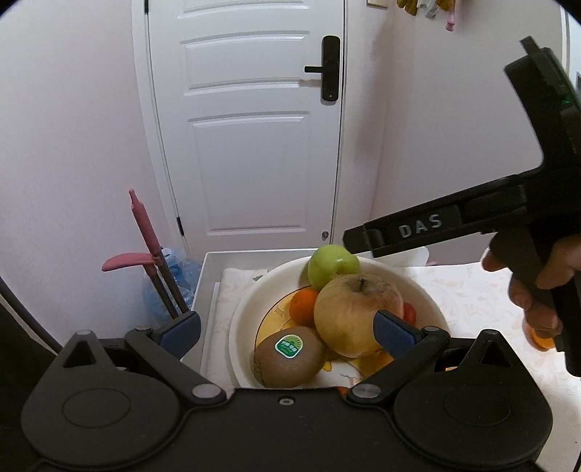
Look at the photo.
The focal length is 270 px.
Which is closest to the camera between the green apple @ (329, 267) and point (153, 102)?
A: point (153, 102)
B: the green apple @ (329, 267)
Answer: B
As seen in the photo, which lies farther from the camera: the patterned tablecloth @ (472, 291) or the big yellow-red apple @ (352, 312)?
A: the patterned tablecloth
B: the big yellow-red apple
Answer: A
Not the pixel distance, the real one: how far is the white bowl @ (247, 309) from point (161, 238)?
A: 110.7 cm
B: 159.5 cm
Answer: A
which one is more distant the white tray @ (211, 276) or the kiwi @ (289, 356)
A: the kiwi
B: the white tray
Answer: B
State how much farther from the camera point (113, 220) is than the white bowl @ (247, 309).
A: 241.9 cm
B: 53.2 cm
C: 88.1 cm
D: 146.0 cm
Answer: B
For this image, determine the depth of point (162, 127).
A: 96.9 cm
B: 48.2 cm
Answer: A
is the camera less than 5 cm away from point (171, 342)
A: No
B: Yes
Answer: A
